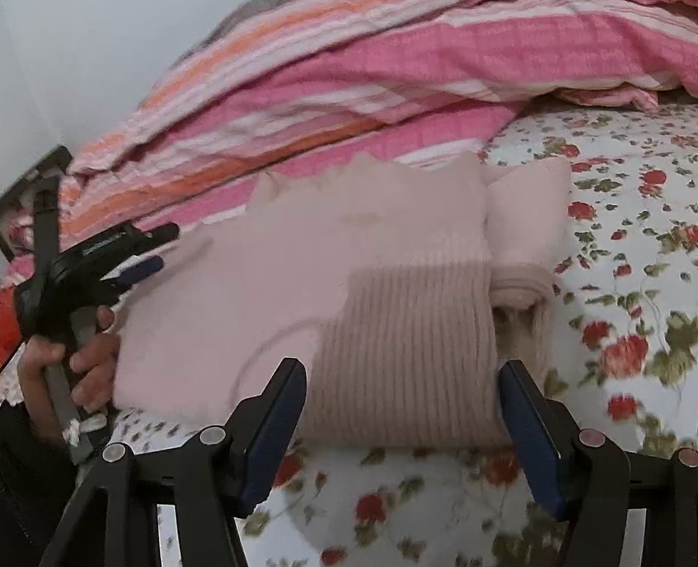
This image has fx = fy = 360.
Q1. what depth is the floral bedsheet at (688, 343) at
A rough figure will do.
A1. 95 mm

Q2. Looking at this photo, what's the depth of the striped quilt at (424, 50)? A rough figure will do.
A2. 293 mm

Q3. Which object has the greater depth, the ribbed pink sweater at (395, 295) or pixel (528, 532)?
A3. the ribbed pink sweater at (395, 295)

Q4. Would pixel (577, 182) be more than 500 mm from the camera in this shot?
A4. no

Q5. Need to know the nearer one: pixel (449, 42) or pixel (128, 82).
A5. pixel (449, 42)

